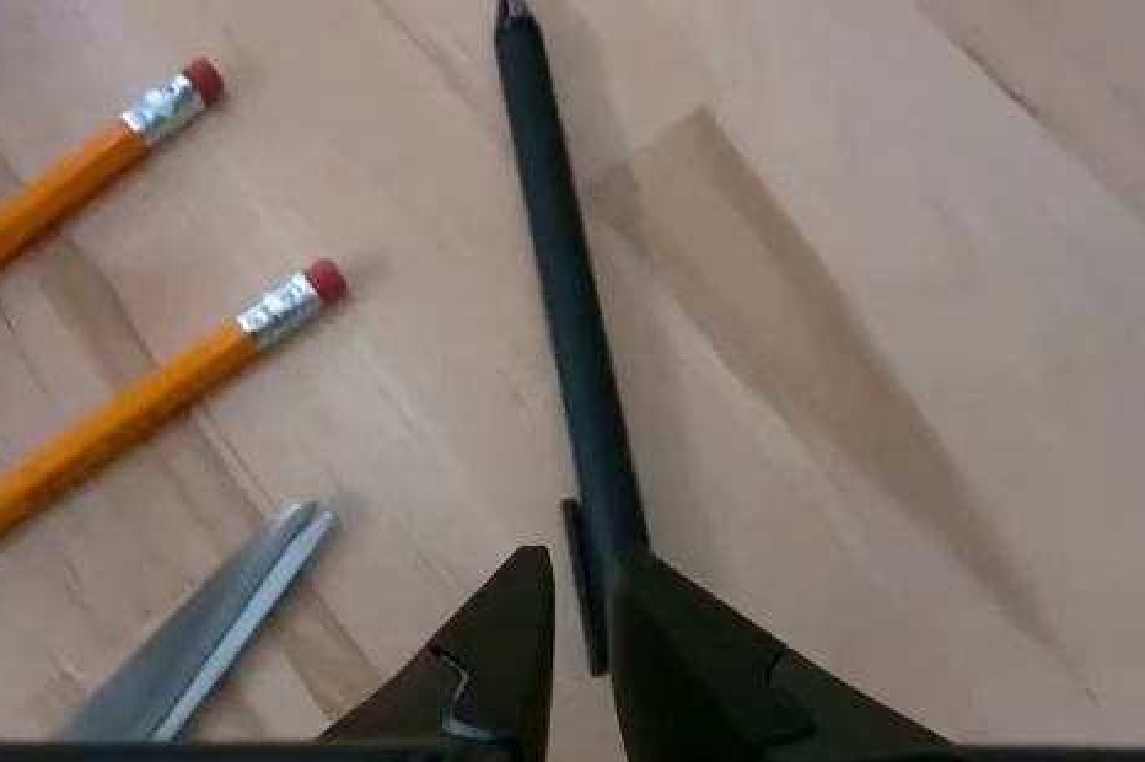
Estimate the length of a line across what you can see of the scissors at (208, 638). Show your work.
Real size ≈ 1.3 cm
Opposite edges: (179, 610), (232, 661)
Size in the image = √((232 − 179)² + (661 − 610)²) = 74 px
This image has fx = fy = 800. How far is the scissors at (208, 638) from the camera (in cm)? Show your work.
Depth = focal length × real size / size in the image = 800 × 1.3 / 74 = 14.1 cm
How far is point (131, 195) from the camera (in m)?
0.150
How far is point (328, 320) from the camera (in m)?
0.145
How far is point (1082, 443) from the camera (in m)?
0.139
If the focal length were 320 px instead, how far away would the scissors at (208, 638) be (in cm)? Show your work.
Depth = focal length × real size / size in the image = 320 × 1.3 / 74 = 5.6 cm
